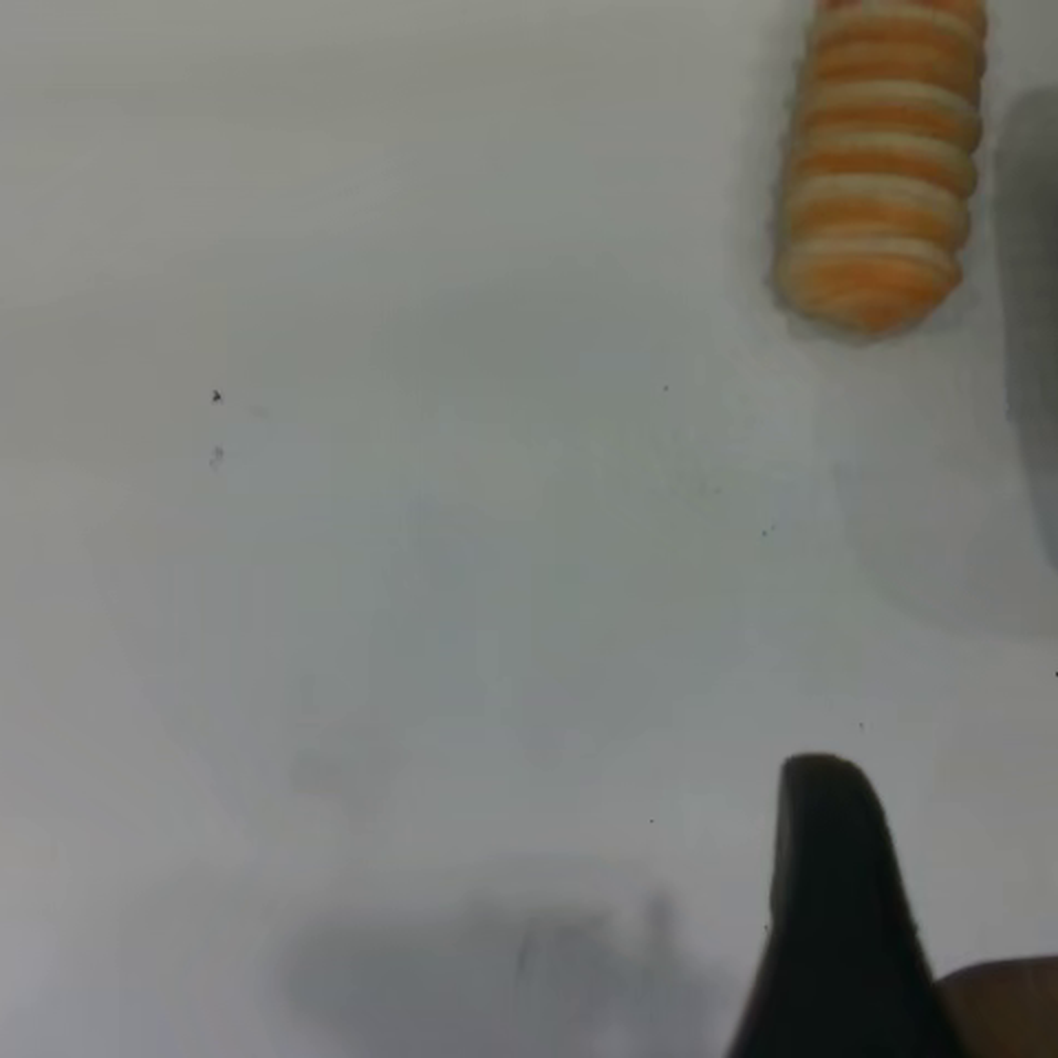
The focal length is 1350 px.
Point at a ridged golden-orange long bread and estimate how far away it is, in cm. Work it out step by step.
Pixel: (880, 175)
Edge pixels: (790, 153), (974, 171)
Size in the image = √((974 - 790)² + (171 - 153)²) = 185 px
Physical size ≈ 6.1 cm
Depth = focal length · physical size / size in the image = 1350 · 6.1 / 185 = 44.5 cm
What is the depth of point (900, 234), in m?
0.44
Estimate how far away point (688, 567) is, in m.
0.45
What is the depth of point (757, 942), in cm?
42.4
